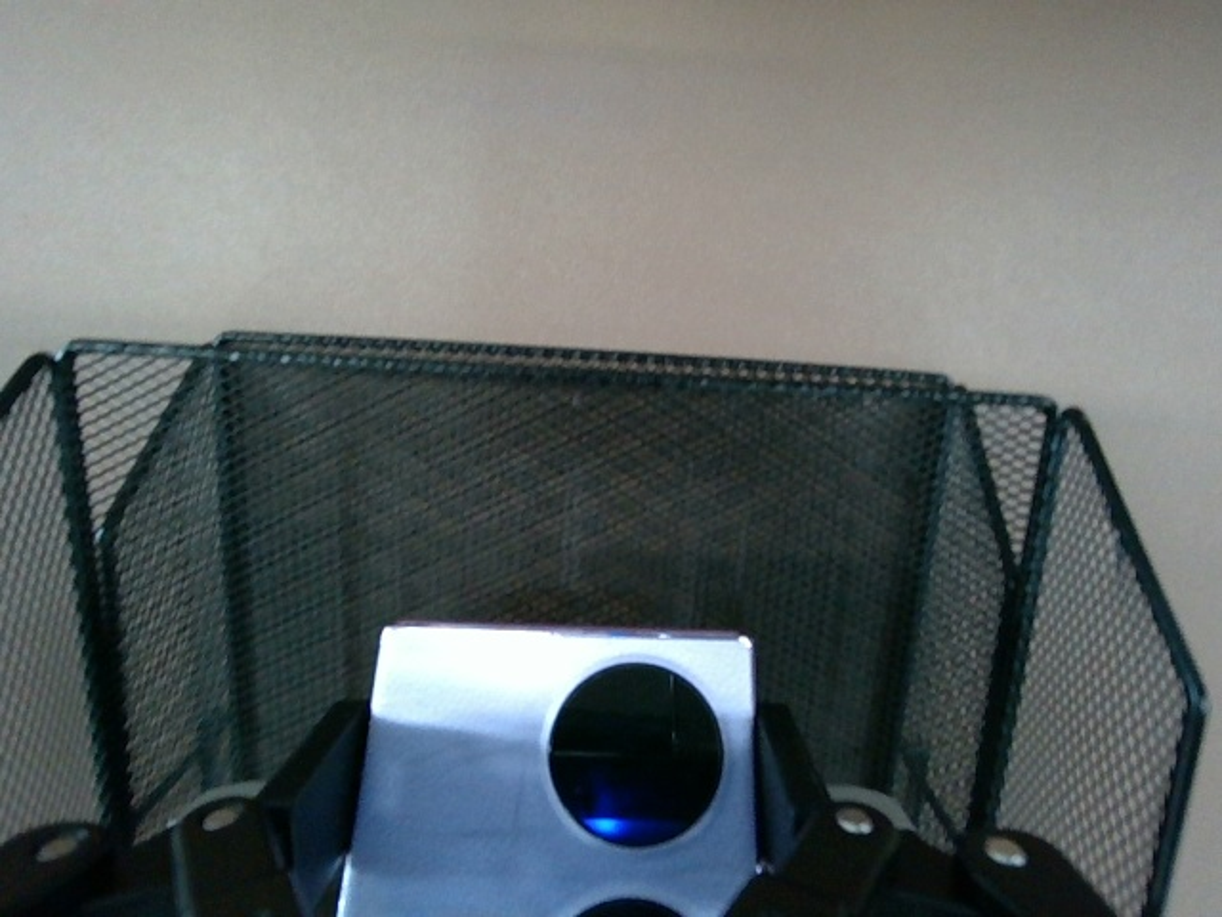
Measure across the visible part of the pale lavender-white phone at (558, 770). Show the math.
True size: about 7.2 cm
Opposite edges: (363, 770), (751, 770)
Apparent size = 751 - 363 = 388 px
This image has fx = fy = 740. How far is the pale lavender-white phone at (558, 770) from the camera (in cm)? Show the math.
Distance = focal length * true size / apparent size = 740 * 7.2 / 388 = 13.7 cm
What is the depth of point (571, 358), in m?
0.236
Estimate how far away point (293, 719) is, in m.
0.266
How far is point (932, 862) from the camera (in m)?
0.106
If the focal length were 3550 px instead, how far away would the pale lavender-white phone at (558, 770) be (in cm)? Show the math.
Distance = focal length * true size / apparent size = 3550 * 7.2 / 388 = 65.9 cm
